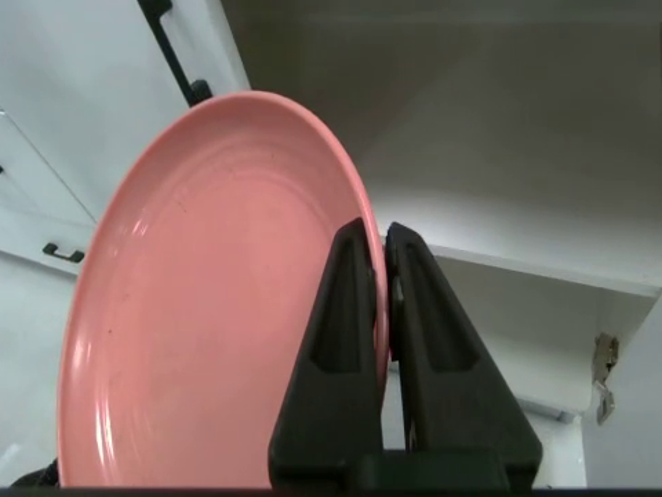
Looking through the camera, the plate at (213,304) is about 165mm away.
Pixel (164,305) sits 180mm from the camera.
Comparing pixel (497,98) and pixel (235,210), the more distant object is pixel (497,98).
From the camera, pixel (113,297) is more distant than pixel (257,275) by 37mm.
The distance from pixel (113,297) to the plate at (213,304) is 54mm.
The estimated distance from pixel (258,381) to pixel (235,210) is 60mm.
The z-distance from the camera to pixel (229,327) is 159mm.
